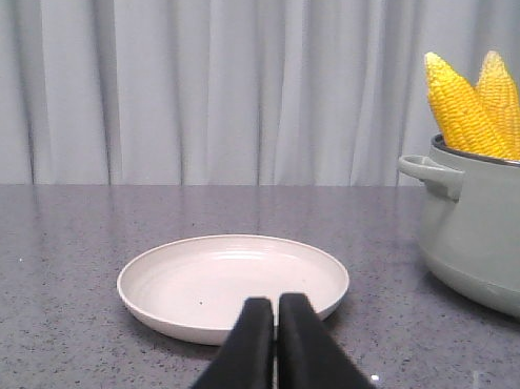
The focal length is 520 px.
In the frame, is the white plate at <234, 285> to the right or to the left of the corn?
Left
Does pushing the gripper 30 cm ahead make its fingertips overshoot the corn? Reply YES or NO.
NO
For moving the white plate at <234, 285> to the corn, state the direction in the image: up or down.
Up
